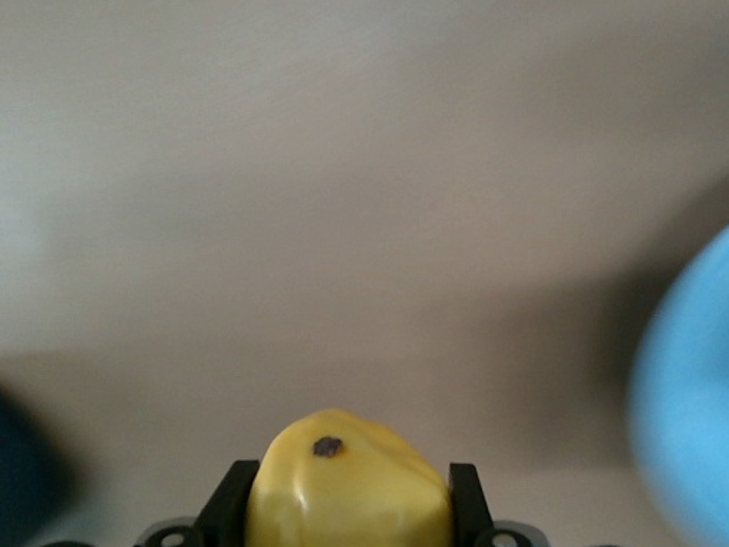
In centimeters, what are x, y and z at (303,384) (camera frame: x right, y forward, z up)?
(-3.1, 28.9, -5.8)

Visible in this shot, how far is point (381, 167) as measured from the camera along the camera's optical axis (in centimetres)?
23.0

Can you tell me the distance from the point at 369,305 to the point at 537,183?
0.093 meters

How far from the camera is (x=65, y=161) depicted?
0.287m

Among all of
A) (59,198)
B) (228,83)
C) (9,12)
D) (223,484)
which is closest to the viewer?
(223,484)

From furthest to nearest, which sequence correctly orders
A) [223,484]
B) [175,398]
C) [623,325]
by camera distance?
[175,398]
[623,325]
[223,484]

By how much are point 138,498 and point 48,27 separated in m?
0.288

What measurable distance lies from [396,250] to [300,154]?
0.058 m

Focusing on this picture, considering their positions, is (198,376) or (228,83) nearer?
(228,83)

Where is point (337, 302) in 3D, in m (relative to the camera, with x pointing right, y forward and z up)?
(-0.012, 0.263, -0.014)

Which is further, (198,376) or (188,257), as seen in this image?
(198,376)

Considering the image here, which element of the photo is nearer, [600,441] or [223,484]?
[223,484]

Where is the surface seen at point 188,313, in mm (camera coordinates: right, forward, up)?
(-93, 298, -21)

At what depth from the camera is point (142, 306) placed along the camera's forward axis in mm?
308

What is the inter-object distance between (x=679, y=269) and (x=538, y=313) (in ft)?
0.184

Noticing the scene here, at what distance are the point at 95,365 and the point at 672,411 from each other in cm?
31.0

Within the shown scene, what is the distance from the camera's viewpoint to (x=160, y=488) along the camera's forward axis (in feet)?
1.197

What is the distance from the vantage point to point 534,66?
196 mm

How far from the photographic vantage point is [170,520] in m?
0.373

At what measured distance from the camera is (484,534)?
0.114 meters

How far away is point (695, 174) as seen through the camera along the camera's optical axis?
190 millimetres

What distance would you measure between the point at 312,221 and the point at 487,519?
159mm

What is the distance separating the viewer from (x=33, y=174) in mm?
298
